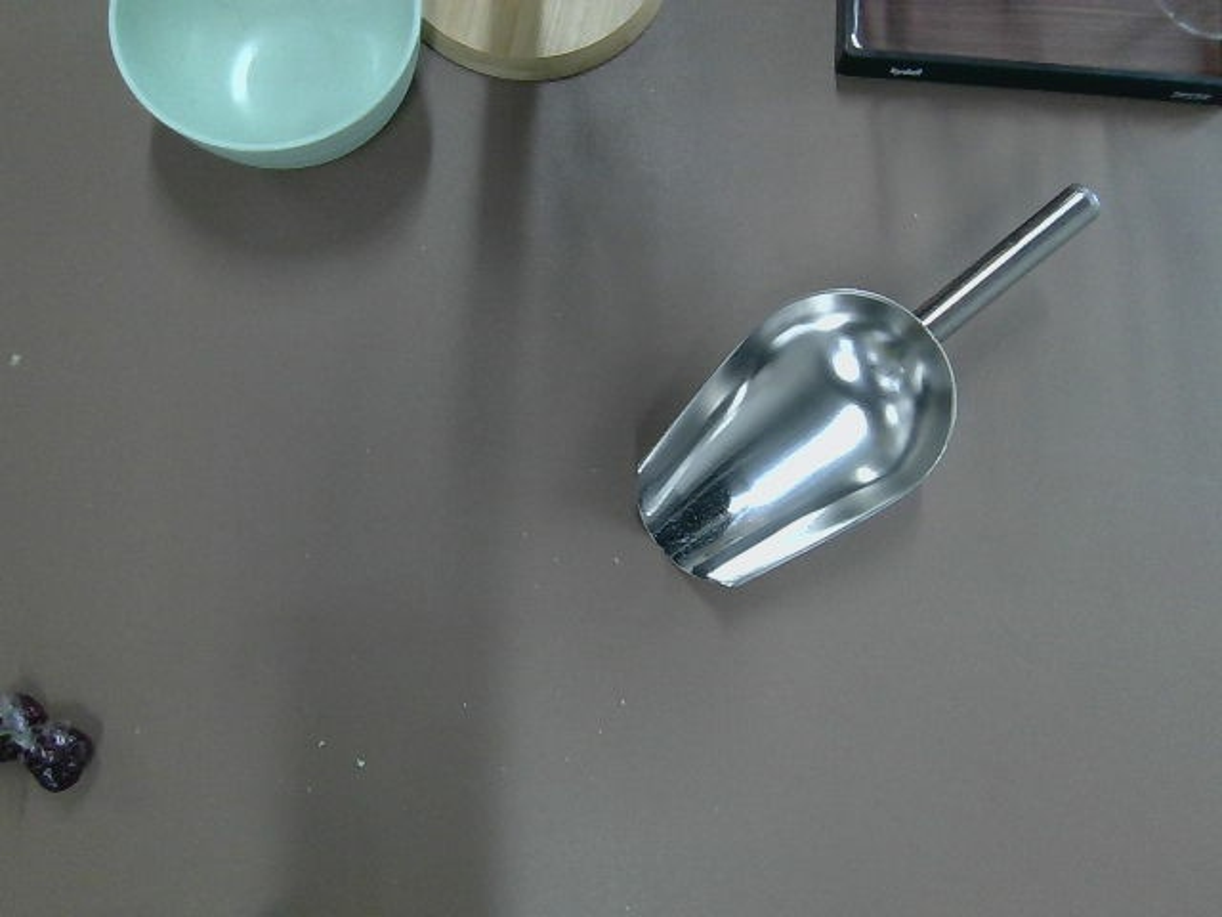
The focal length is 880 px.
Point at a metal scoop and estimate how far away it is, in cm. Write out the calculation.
Pixel: (821, 421)
Endpoints: (678, 565), (1006, 237)
Size in pixels = sqrt((1006 - 678)**2 + (565 - 237)**2) = 464 px
True size ~ 20.3 cm
Depth = focal length * true size / size in pixels = 880 * 20.3 / 464 = 38.5 cm
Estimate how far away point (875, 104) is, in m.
0.448
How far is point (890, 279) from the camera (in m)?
0.432
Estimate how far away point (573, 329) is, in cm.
42.3
